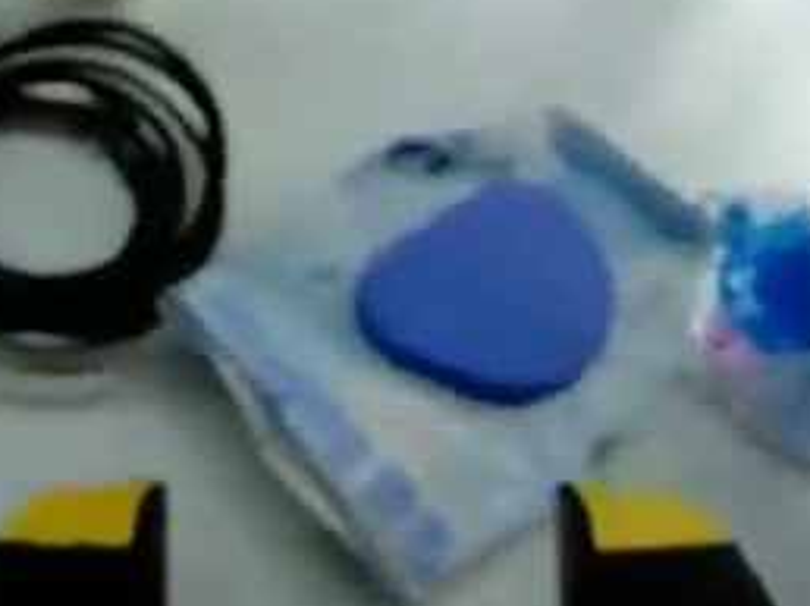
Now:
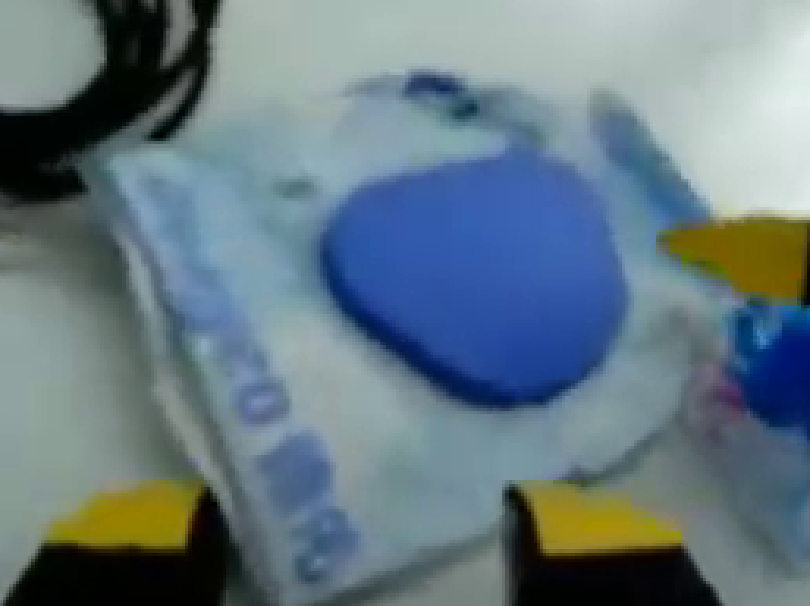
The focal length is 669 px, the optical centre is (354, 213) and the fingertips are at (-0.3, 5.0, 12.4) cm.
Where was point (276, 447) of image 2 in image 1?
[370, 478]
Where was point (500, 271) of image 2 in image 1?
[503, 292]
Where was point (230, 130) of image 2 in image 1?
[256, 241]
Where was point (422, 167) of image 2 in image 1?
[418, 224]
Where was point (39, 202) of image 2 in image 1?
[116, 341]
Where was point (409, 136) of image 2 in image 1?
[400, 201]
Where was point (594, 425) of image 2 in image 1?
[610, 394]
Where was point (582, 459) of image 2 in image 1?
[605, 427]
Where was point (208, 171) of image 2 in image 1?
[250, 278]
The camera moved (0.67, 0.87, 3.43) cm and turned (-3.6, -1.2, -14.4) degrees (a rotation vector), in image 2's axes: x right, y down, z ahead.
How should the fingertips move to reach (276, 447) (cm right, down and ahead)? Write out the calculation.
In image 1: (370, 478)
Lens distortion: small
Corrected for the turn = (370, 478) rotated by (3.6, 1.2, 14.4) degrees = (324, 428)
Parallax in x = 324 - 276 = 48 px
Pixels from centre = 324 - 354 = -30 px
Depth = (focal length * move right - pixels from centre * move ahead) / parallax = (669 * 0.67 - (-30) * 3.43) / 48 = (448.23 - (-102.9)) / 48 = 551.13 / 48 = 11.5 cm
Right of the camera ≈ -1.4 cm
Down from the camera ≈ 4.2 cm
From the fingertips = (right, down, depth) - fingertips = (-1.4, 4.2, 11.5) - (-0.3, 5.0, 12.4) = (-1.1, -0.8, -0.9) cm
Would closing now pinch that exact spot? yes
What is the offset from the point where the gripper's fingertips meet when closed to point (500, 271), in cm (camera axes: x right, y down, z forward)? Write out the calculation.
In image 1: (503, 292)
Lens distortion: too large to triangulate
Estimated depth ≈ 17.6 cm
Right of the camera = (x - centre x) * depth / focal length = (500 - 354) * 17.6 / 669 = 3.8 cm
Down from the camera = (y - centre y) * depth / focal length = (271 - 213) * 17.6 / 669 = 1.5 cm
From the fingertips = (right, down, depth) - fingertips = (3.8, 1.5, 17.6) - (-0.3, 5.0, 12.4) = (4.1, -3.5, 5.2) cm
Would closing now pinch that exact spot? no
